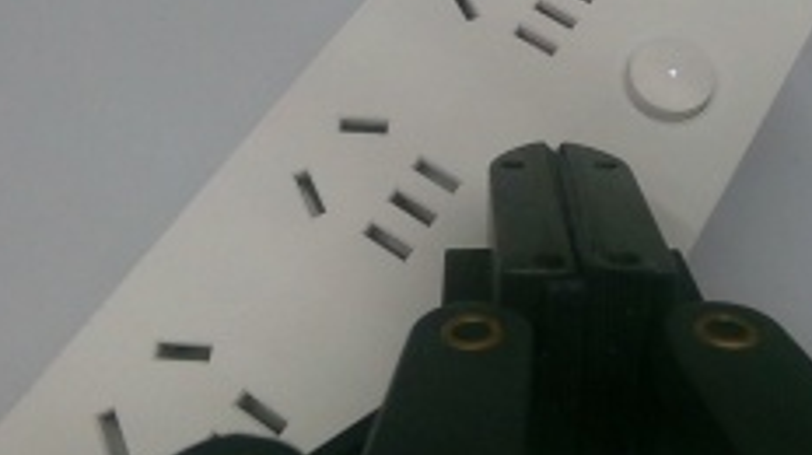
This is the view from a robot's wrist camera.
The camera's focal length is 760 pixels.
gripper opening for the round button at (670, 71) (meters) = 0.014
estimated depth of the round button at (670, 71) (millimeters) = 123
